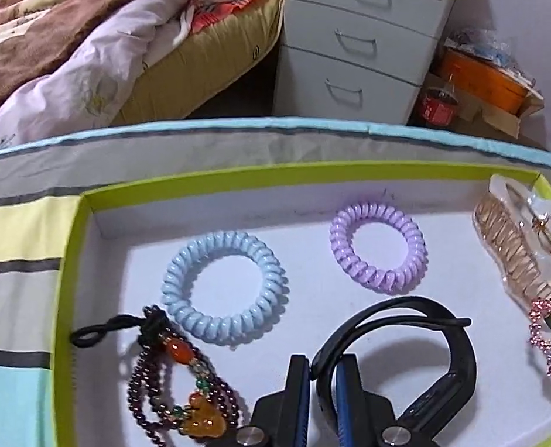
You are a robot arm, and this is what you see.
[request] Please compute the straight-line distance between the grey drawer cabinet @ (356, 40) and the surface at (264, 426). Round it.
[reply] 89 centimetres
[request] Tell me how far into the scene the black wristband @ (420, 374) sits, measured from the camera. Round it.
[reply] 14 centimetres
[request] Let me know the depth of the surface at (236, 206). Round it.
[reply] 18 centimetres
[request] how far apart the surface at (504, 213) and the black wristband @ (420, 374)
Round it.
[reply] 10 centimetres
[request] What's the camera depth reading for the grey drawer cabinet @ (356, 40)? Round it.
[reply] 79 centimetres
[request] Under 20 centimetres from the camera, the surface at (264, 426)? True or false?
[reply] true
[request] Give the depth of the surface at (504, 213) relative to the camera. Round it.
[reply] 17 centimetres
